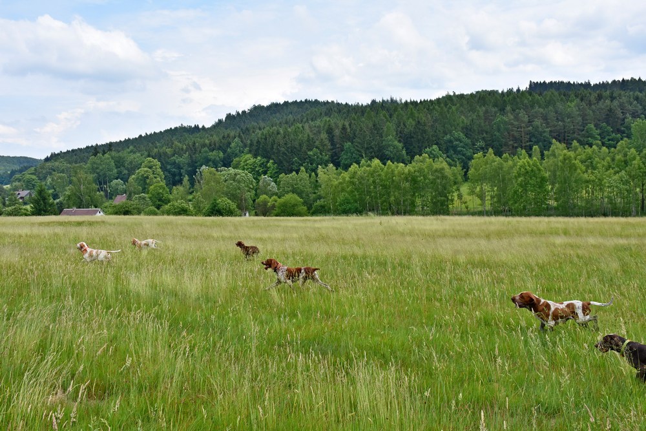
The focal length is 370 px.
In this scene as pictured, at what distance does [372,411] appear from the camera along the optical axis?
2781 mm

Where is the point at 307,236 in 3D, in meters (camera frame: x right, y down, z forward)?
(-0.72, 0.97, 17.62)

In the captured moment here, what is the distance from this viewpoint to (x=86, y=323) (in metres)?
4.59

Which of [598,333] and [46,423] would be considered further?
[598,333]

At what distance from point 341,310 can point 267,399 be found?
2907mm

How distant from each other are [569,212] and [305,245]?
6192 cm

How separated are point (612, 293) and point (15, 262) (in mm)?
12563

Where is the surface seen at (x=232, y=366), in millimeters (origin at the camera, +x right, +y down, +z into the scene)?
(-826, 1386, 3426)

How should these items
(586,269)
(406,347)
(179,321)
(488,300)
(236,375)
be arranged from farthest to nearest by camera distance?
(586,269), (488,300), (179,321), (406,347), (236,375)

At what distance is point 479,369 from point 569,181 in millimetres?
67555

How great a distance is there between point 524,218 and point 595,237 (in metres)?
18.3

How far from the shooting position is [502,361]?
3.82 m

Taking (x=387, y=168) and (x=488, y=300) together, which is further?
(x=387, y=168)

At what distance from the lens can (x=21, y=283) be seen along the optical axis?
6816 millimetres

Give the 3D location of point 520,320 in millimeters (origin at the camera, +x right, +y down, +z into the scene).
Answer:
(2812, 1491, 5324)

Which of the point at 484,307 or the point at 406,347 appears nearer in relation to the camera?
the point at 406,347

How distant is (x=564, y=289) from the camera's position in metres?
7.39

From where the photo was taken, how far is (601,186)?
5897 centimetres

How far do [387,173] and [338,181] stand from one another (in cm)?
1186

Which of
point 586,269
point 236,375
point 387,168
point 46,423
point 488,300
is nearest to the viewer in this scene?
point 46,423

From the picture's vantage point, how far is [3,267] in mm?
8172

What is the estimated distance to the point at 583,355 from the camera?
407 centimetres

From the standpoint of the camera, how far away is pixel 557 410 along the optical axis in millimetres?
3064
